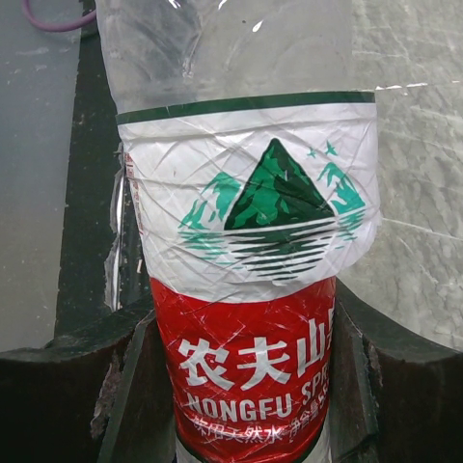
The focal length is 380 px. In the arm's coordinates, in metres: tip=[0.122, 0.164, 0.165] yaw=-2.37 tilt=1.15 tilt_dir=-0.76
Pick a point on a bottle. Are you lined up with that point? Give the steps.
Bottle: pixel (250, 144)
Spot straight below the gripper: (256, 276)
Offset right in the image ≈ 0.011 m
Offset up in the image ≈ 0.010 m
Image right, in the arm's axes = (cos(yaw), sin(yaw)) = (cos(-2.37), sin(-2.37)) = (-0.717, -0.697)
Image up, in the arm's axes = (-sin(yaw), cos(yaw)) = (0.697, -0.717)
Move = offset right × image right + offset up × image up = 0.011 × (-0.717, -0.697) + 0.010 × (0.697, -0.717) = (-0.001, -0.015) m
Goal = tip + move = (0.122, 0.164) + (-0.001, -0.015) = (0.121, 0.149) m
Length of the move = √((-0.001)² + (-0.015)²) = 0.015 m
Lined up (within 0.02 m)? 0.015 < 0.02, so yes
